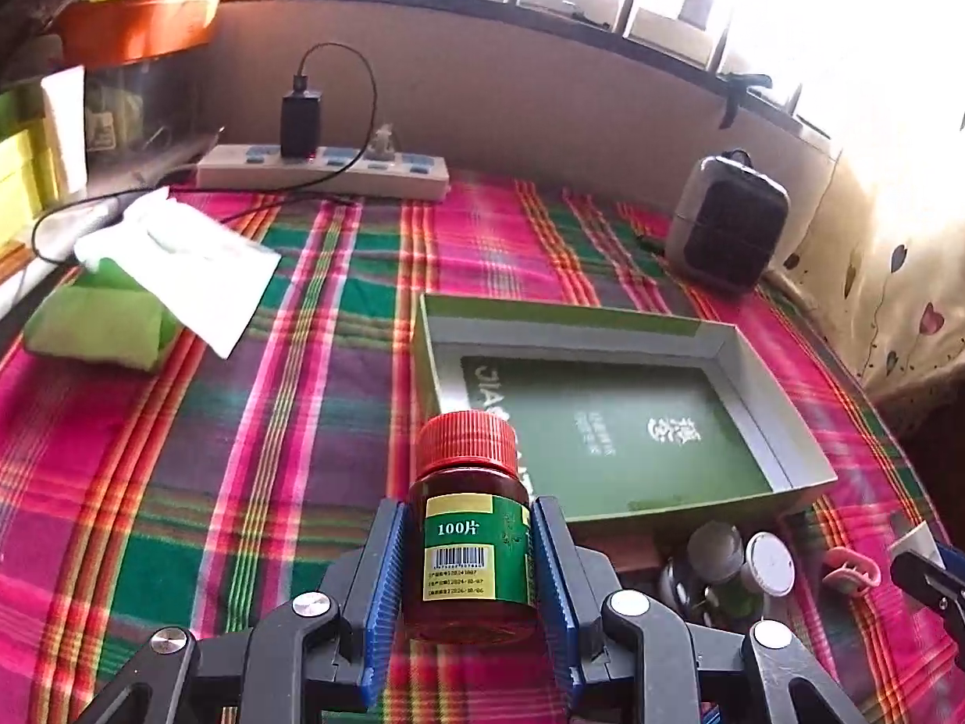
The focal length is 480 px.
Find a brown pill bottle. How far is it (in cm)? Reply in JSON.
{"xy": [467, 542], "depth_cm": 10.2}
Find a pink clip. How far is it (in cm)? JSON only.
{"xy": [853, 574], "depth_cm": 19.9}
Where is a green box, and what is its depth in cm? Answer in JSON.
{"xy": [658, 426], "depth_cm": 27.9}
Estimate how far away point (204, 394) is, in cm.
22.8
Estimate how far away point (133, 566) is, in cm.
15.6
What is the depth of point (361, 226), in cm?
38.7
